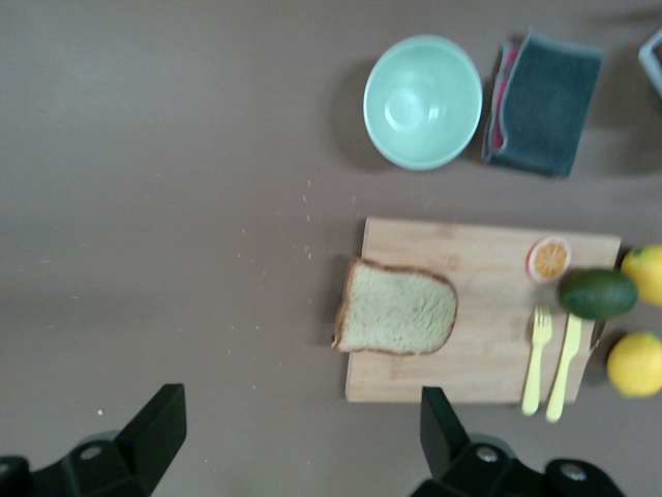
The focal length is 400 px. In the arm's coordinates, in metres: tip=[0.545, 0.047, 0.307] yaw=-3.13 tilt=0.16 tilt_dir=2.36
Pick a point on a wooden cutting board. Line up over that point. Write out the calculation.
Wooden cutting board: at (481, 364)
Going straight down, the gripper lands at: (290, 241)
Error right in the image: about 0.241 m
Error up in the image: about -0.173 m
Image right, in the arm's axes = (cos(yaw), sin(yaw)) = (cos(-3.13), sin(-3.13)) = (-1.000, -0.012)
Image up, in the arm's axes = (-sin(yaw), cos(yaw)) = (0.012, -1.000)
Move = error right * image right + error up * image up = 0.241 * (-1.000, -0.012) + (-0.173) * (0.012, -1.000) = (-0.243, 0.170) m
Goal = tip + move = (0.545, 0.047) + (-0.243, 0.170) = (0.302, 0.217) m
Distance to move = sqrt((-0.243)^2 + 0.170^2) = 0.297 m
Lined up already (within 0.02 m)? 0.297 >= 0.02, so no
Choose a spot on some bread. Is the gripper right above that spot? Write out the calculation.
Bread: at (398, 310)
Going straight down, the gripper lands at: (290, 241)
Error right in the image: about 0.121 m
Error up in the image: about -0.080 m
Image right, in the arm's axes = (cos(yaw), sin(yaw)) = (cos(-3.13), sin(-3.13)) = (-1.000, -0.012)
Image up, in the arm's axes = (-sin(yaw), cos(yaw)) = (0.012, -1.000)
Move = error right * image right + error up * image up = 0.121 * (-1.000, -0.012) + (-0.080) * (0.012, -1.000) = (-0.122, 0.079) m
Goal = tip + move = (0.545, 0.047) + (-0.122, 0.079) = (0.423, 0.126) m
Distance to move = sqrt((-0.122)^2 + 0.079^2) = 0.145 m
Lined up (within 0.02 m)? 0.145 >= 0.02, so no
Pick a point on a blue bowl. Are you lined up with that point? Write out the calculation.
Blue bowl: at (424, 90)
Going straight down, the gripper lands at: (290, 241)
Error right in the image: about 0.144 m
Error up in the image: about 0.160 m
Image right, in the arm's axes = (cos(yaw), sin(yaw)) = (cos(-3.13), sin(-3.13)) = (-1.000, -0.012)
Image up, in the arm's axes = (-sin(yaw), cos(yaw)) = (0.012, -1.000)
Move = error right * image right + error up * image up = 0.144 * (-1.000, -0.012) + 0.160 * (0.012, -1.000) = (-0.142, -0.162) m
Goal = tip + move = (0.545, 0.047) + (-0.142, -0.162) = (0.403, -0.115) m
Distance to move = sqrt((-0.142)^2 + (-0.162)^2) = 0.215 m
Lined up (within 0.02 m)? 0.215 >= 0.02, so no
